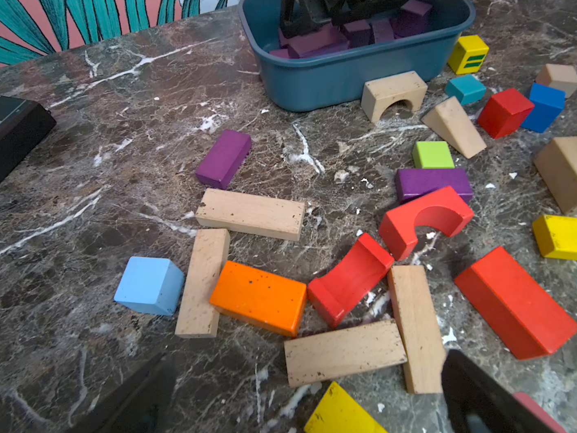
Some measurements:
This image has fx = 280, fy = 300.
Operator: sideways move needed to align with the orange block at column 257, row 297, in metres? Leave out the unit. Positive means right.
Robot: -0.032
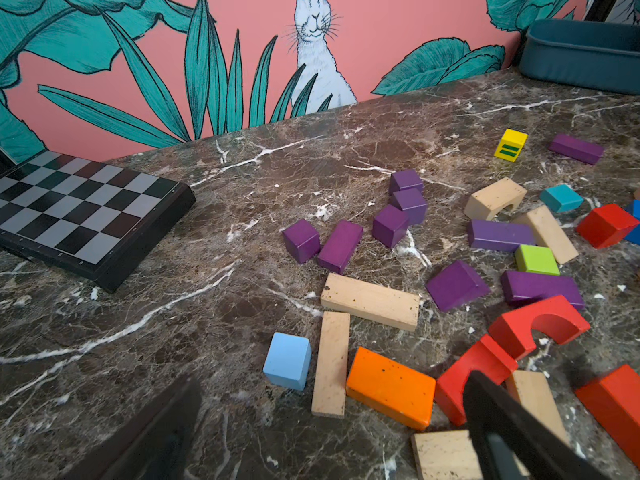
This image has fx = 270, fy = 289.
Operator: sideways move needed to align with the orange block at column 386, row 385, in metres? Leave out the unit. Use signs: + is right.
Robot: 0.040
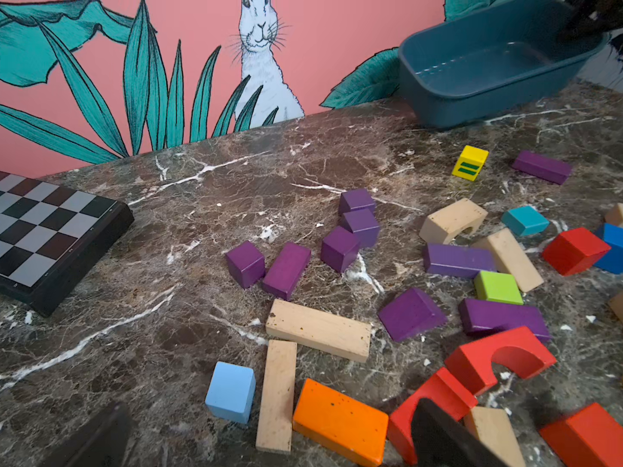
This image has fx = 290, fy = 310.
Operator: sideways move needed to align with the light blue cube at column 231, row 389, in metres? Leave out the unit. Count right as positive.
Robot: -0.027
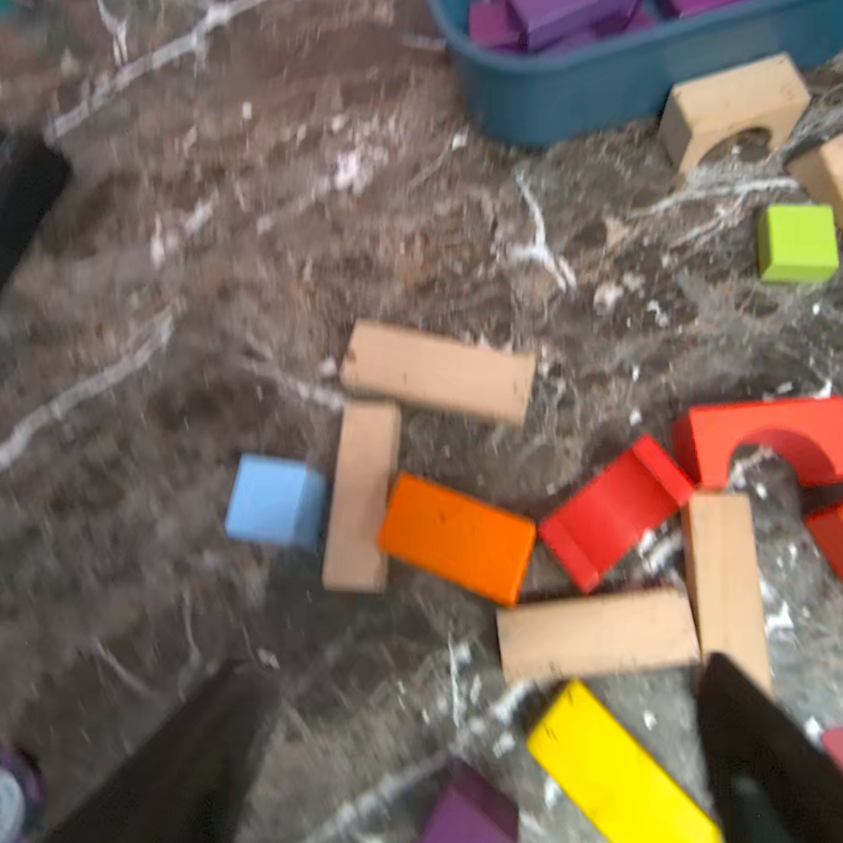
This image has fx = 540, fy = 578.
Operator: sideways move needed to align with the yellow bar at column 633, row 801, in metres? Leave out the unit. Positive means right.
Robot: 0.057
